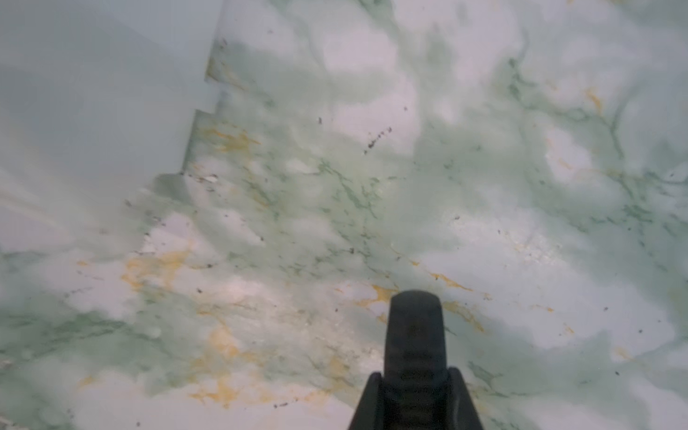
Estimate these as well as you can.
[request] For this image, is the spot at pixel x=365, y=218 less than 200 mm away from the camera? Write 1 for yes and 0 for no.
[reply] 1
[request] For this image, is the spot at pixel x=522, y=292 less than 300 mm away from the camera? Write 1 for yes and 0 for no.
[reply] 1
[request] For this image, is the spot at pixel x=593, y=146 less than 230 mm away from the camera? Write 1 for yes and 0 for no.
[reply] 1
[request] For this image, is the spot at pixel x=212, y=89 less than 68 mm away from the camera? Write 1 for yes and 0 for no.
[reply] 0
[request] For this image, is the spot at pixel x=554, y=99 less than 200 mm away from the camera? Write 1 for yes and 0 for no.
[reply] 1
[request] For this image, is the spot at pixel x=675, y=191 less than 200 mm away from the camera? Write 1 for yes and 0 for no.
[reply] 1
